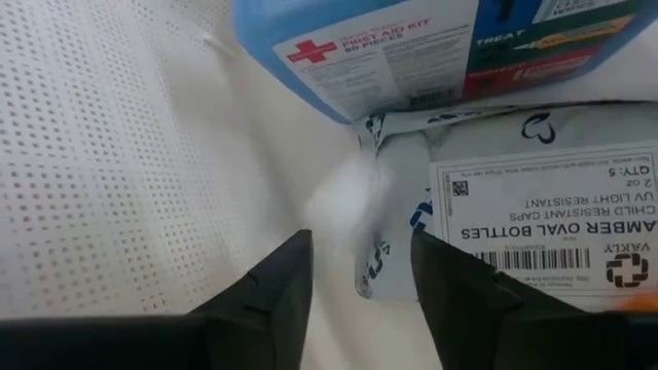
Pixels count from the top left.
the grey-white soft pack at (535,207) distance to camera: 15.8 centimetres.
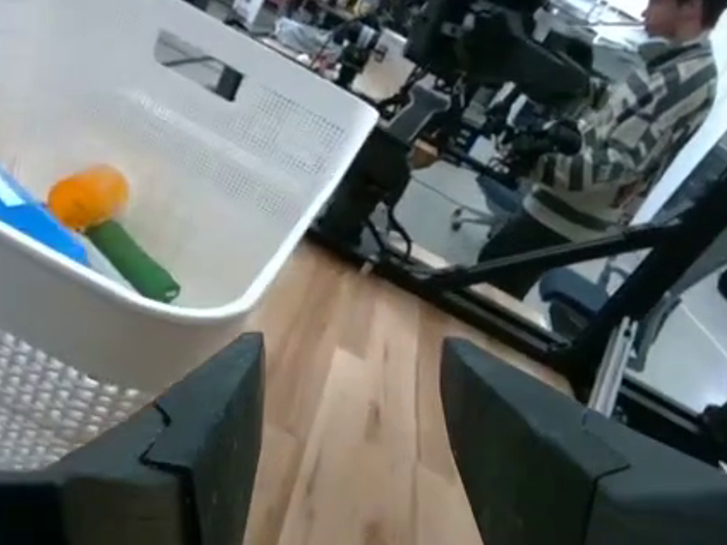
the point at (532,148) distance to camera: 176.5 centimetres.
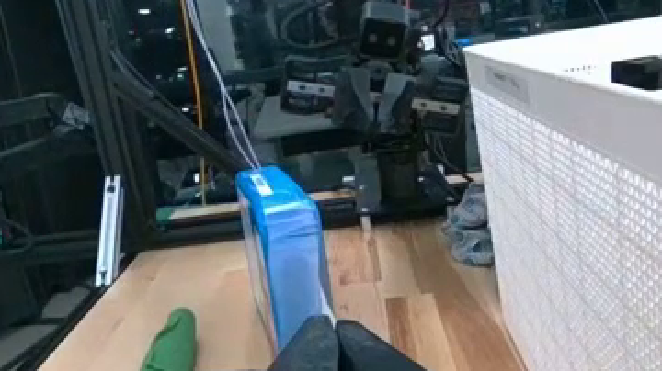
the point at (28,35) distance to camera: 279.3 centimetres.
